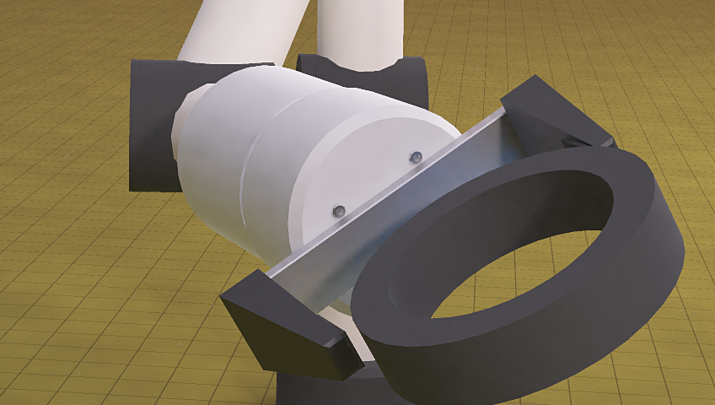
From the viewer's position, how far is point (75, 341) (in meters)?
1.089

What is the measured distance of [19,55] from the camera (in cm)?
230.1

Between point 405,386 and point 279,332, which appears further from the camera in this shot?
point 279,332

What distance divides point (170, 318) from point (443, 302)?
0.185 m

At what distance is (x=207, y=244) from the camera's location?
1.344m

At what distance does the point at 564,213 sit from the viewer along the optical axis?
1.958 ft

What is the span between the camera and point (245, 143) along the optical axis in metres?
0.680

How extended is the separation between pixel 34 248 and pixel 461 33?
148.7 cm

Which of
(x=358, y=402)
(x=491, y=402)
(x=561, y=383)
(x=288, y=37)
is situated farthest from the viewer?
(x=561, y=383)

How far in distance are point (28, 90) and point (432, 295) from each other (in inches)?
58.48

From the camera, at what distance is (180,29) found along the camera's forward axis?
2.626 m

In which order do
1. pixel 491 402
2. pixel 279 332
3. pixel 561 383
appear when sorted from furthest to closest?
pixel 561 383, pixel 279 332, pixel 491 402

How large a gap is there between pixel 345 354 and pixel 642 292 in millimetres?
99

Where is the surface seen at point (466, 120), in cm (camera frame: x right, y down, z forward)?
(11.6, -8.7, 194.0)

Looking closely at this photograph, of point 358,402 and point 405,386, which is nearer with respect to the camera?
point 405,386

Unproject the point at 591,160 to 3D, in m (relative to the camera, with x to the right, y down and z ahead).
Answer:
(0.074, -0.013, 0.581)

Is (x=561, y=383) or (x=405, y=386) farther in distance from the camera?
(x=561, y=383)

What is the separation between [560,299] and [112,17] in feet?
7.521

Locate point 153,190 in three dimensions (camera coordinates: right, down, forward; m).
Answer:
(-0.090, -0.005, 0.813)

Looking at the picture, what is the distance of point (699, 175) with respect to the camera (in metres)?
1.685

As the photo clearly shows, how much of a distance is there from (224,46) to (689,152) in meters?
1.058

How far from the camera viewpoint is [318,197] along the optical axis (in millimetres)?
631

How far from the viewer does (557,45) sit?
8.598ft
